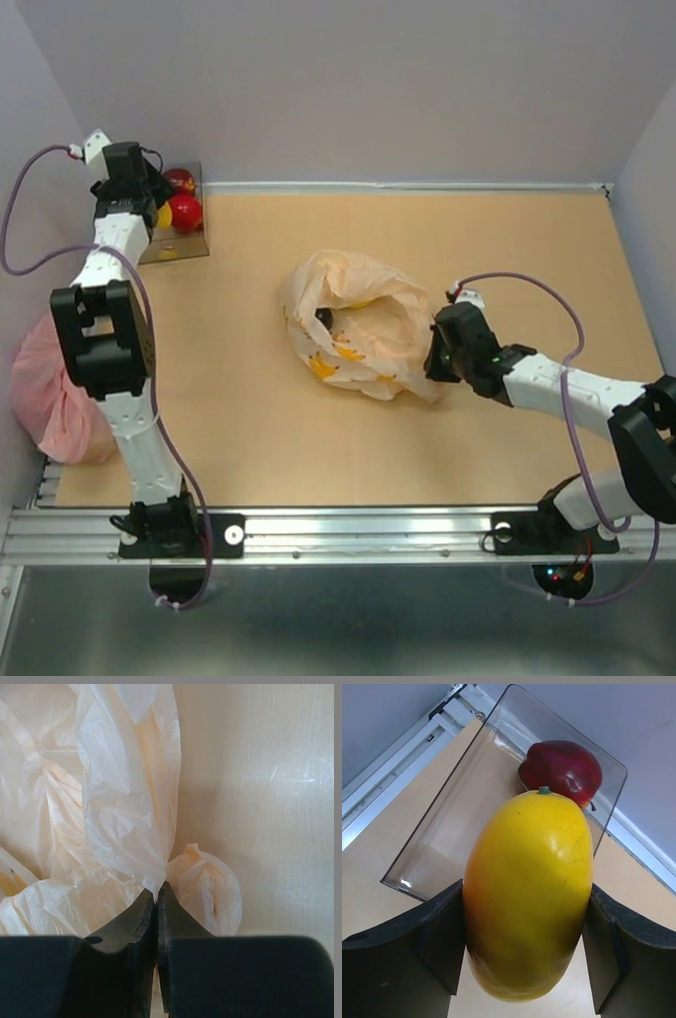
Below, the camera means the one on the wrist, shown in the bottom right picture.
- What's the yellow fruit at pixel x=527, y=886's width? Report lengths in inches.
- 2 in
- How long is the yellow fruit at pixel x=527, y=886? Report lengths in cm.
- 10 cm
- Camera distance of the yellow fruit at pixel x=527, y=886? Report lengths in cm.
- 10 cm
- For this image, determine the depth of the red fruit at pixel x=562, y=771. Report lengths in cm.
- 28 cm
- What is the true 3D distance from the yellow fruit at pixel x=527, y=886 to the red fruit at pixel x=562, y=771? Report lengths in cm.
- 20 cm
